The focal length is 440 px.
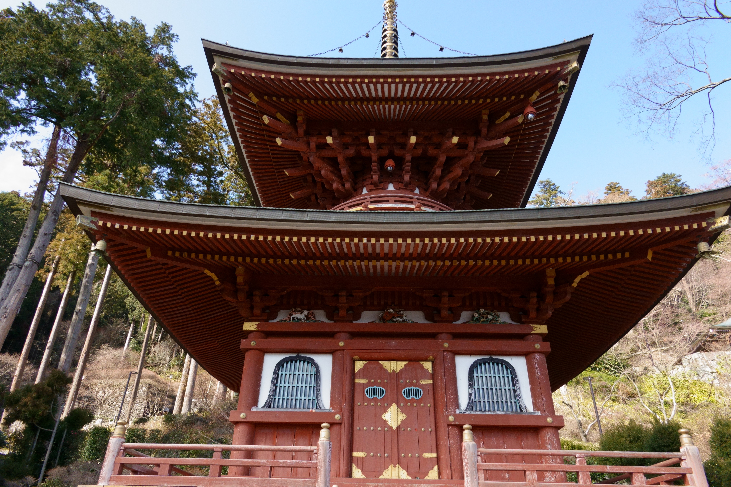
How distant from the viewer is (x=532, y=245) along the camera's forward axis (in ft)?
22.7

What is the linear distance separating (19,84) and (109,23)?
16.2 ft

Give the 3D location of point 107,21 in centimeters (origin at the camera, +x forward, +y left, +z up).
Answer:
(1958, 1141, 981)

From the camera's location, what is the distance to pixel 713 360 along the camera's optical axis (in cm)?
2381

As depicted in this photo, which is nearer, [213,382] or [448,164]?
[448,164]

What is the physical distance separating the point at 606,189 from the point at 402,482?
4290 centimetres

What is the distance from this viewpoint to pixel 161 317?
9.09 meters

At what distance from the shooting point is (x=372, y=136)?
960cm

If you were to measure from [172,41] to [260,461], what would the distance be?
21594 millimetres

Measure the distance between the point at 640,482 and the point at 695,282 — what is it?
104 feet

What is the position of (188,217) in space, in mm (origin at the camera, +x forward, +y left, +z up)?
(6574, 2629, 384)

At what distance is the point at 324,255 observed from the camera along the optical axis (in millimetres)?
7242

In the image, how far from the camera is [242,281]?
7.77m

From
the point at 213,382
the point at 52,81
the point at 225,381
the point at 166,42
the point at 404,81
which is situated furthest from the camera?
the point at 213,382

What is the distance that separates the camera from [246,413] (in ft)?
23.6

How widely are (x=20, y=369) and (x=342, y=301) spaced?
957 inches

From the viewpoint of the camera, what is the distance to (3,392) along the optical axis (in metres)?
14.1

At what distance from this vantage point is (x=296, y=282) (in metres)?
7.96

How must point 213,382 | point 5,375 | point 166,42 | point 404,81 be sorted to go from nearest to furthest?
point 404,81 < point 166,42 < point 5,375 < point 213,382

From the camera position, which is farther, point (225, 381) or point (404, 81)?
point (225, 381)

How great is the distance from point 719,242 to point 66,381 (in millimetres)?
38624

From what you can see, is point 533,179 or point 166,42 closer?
point 533,179

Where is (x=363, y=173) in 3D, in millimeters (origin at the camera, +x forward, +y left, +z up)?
(10570, 57, 1667)
